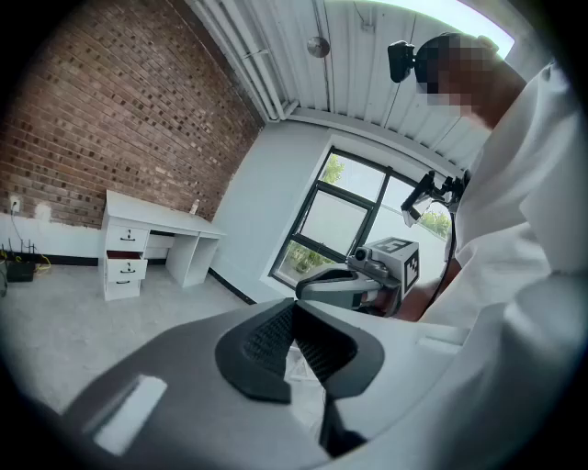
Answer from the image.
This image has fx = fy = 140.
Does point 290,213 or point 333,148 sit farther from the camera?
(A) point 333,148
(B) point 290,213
A
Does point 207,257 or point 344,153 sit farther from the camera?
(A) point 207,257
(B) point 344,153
B
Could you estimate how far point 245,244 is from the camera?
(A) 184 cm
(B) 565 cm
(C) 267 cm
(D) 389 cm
A
